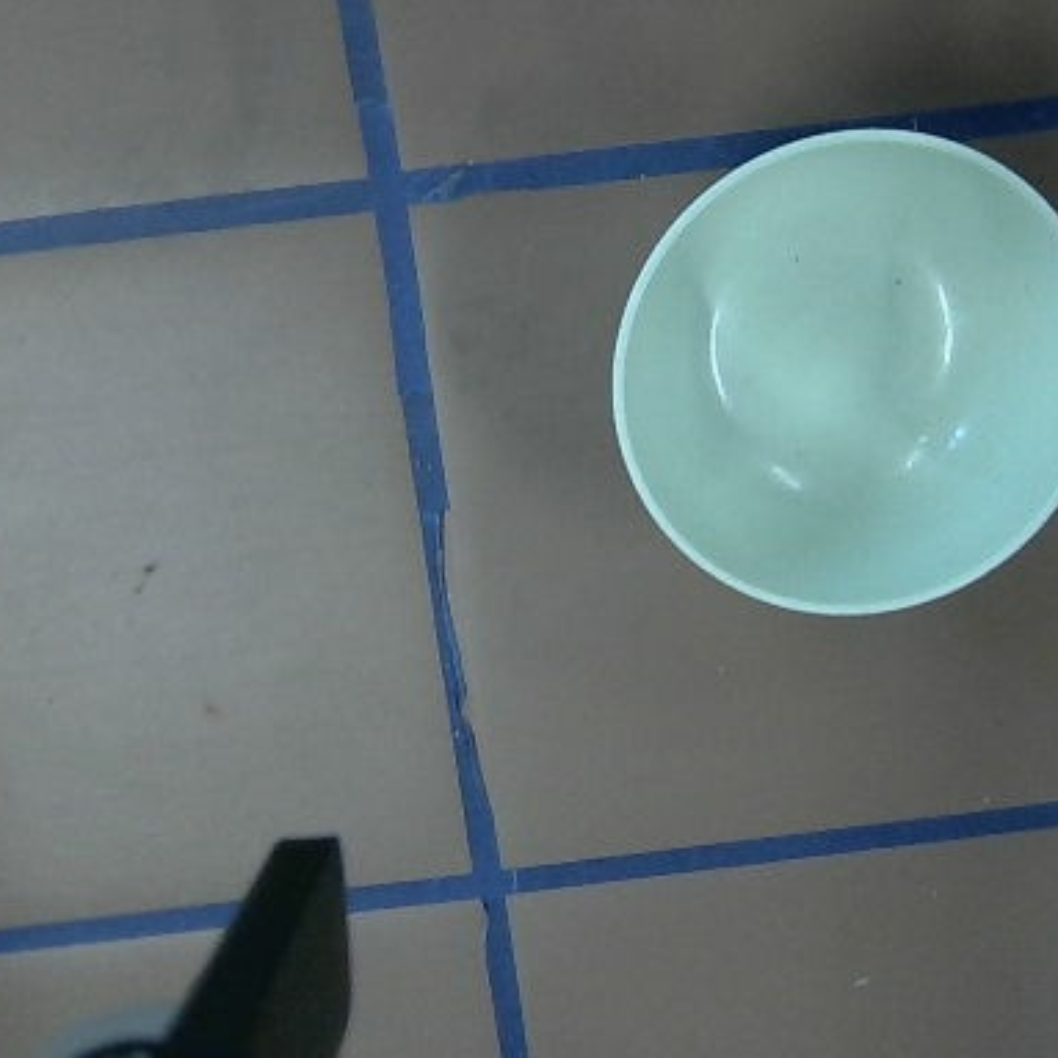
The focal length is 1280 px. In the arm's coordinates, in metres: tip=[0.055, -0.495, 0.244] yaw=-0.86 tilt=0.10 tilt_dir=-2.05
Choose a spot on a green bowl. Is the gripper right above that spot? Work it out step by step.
Green bowl: at (863, 341)
Where the gripper would land: (650, 462)
Gap right in the picture ≈ 0.068 m
Gap up in the picture ≈ 0.024 m
Picture right, in the arm's axes = (cos(yaw), sin(yaw)) = (cos(-0.86), sin(-0.86)) = (0.652, -0.758)
Picture up, in the arm's axes = (-sin(yaw), cos(yaw)) = (0.758, 0.652)
Move = gap right × picture right + gap up × picture up = 0.068 × (0.652, -0.758) + 0.024 × (0.758, 0.652) = (0.063, -0.036) m
New position = tip + move = (0.055, -0.495) + (0.063, -0.036) = (0.118, -0.531) m
Distance to move = √(0.063² + (-0.036)²) = 0.073 m
Lined up (within 0.02 m)? 0.073 ≥ 0.02, so no
